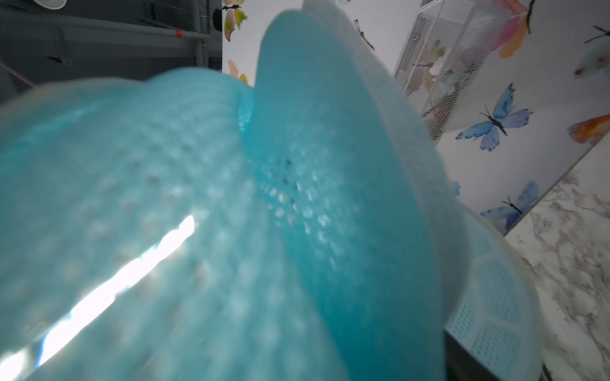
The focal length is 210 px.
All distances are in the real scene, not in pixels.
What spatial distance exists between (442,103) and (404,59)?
142mm

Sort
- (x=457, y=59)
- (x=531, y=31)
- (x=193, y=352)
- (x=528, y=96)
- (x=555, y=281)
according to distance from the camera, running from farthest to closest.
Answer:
(x=528, y=96)
(x=531, y=31)
(x=555, y=281)
(x=457, y=59)
(x=193, y=352)

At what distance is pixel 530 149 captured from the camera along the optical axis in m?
0.503

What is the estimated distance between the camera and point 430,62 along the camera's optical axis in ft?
1.421

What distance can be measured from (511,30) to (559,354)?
559 millimetres

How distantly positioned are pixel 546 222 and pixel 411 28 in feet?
1.528

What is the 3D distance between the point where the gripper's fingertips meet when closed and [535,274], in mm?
577

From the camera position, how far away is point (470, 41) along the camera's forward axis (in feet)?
1.078

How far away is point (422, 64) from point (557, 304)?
479 millimetres

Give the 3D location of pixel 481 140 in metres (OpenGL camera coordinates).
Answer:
(0.438, 0.113, -0.534)

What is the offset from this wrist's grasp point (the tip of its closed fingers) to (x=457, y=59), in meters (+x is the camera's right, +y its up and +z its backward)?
(0.241, 0.245, -0.247)

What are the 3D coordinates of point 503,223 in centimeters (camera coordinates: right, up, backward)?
(54.8, -8.9, -59.5)

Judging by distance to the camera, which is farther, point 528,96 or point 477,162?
point 477,162

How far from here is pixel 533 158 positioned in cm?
50.8

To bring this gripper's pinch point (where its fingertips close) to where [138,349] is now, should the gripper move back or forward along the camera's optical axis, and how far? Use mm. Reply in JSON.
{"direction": "back", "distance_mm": 40}

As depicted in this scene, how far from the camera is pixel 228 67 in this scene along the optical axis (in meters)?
0.701

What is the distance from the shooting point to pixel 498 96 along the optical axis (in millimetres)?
485

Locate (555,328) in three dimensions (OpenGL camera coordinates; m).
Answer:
(0.423, -0.221, -0.362)

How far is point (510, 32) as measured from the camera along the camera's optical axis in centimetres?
43.5

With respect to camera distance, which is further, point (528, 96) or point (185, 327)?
point (528, 96)

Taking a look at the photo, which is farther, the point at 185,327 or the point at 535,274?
the point at 535,274

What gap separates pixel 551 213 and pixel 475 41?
1.231 ft

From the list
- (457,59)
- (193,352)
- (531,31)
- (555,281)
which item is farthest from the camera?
(531,31)

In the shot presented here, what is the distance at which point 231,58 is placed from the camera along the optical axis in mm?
683

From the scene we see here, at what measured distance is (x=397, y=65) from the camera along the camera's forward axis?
469 mm

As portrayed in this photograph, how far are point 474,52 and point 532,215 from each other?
1.266ft

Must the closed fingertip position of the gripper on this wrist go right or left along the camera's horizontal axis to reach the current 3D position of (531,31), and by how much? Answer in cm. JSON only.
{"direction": "right", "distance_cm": 44.7}
